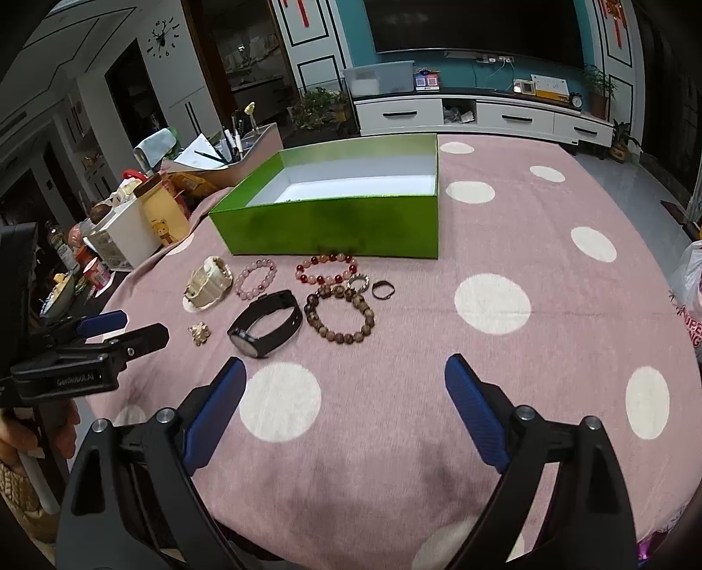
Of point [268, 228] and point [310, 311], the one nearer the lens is point [310, 311].
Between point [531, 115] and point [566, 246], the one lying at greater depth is point [531, 115].
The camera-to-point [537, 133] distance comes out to 1.311 m.
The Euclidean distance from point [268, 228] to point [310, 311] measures 0.116 m.
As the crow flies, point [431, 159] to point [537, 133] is 1.753 m.
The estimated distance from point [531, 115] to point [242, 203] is 1.948 m.
